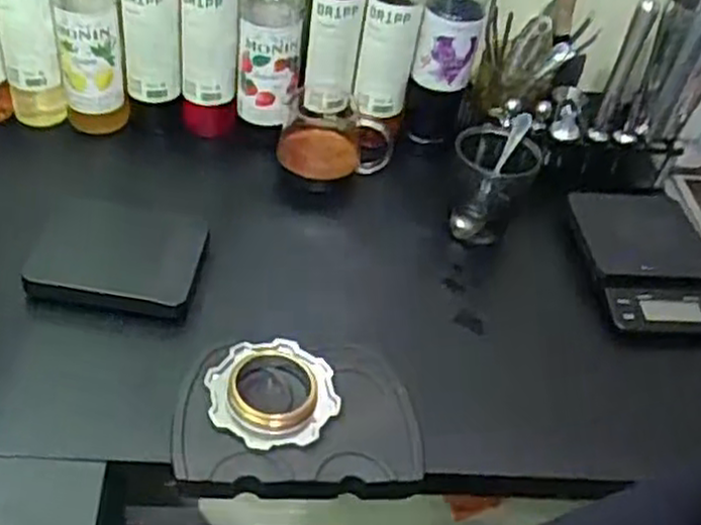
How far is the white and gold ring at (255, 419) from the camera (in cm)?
66.4
